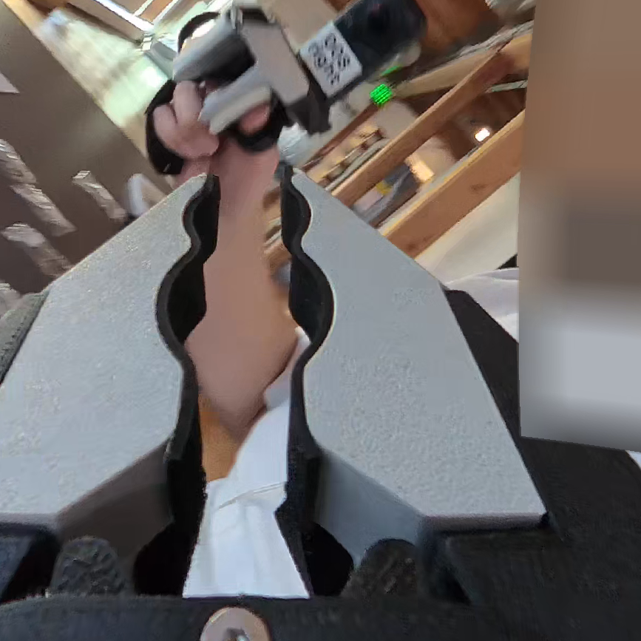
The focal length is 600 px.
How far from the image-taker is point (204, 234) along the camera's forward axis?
0.121 metres

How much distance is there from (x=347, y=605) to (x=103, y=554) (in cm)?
2.4

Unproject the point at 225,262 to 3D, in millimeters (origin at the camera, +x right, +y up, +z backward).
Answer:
(-72, 45, -425)

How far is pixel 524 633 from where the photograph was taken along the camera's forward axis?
0.058 meters

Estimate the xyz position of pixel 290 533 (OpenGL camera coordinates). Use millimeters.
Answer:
(-20, -111, -344)

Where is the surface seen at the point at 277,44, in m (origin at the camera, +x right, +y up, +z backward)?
(-0.021, 0.130, -0.262)

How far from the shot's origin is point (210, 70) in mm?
303

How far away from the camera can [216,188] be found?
0.126m

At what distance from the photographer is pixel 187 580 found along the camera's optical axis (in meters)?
0.344

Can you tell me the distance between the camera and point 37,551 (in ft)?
0.208

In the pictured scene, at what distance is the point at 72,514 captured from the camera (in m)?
0.066

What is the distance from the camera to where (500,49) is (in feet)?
15.340

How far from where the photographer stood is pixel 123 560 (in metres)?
0.076
